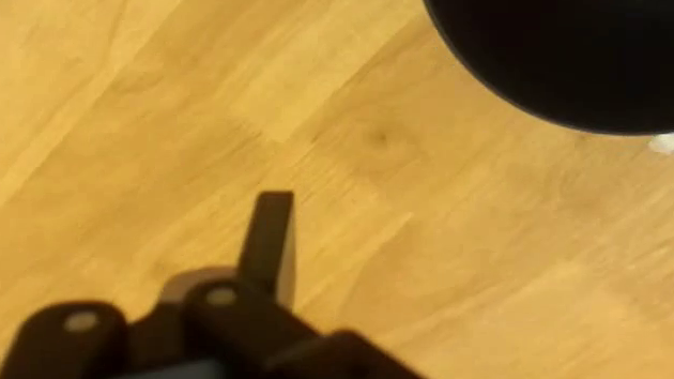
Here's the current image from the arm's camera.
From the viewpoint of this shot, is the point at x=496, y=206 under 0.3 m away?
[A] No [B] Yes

[A]

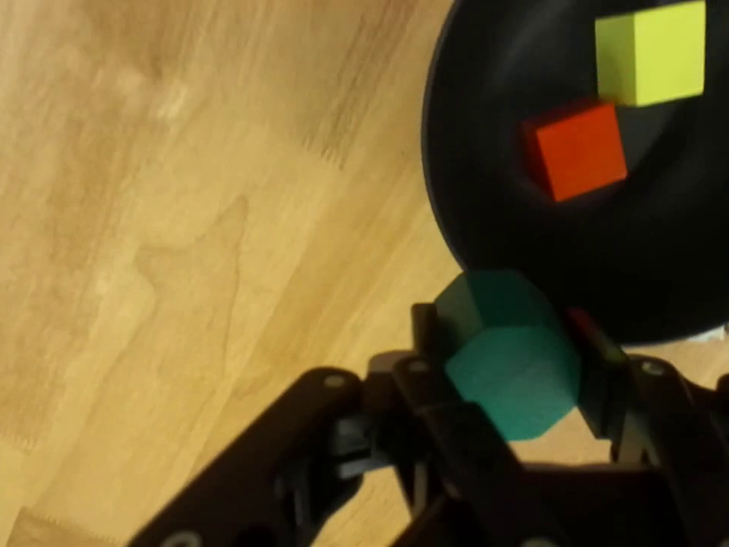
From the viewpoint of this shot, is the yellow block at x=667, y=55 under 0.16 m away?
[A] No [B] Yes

[A]

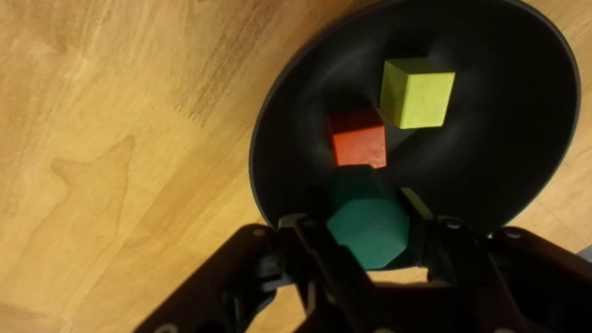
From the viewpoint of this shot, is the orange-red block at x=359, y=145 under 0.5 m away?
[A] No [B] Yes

[B]

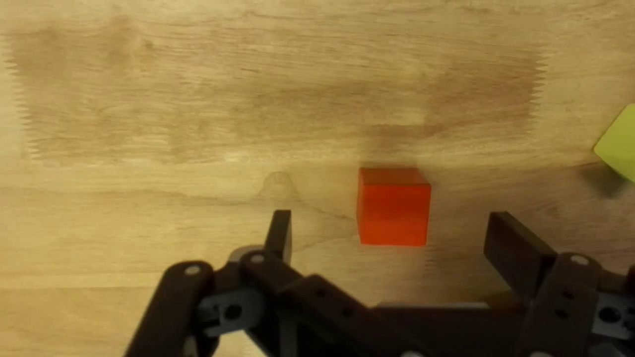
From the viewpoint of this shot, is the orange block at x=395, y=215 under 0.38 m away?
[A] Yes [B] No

[A]

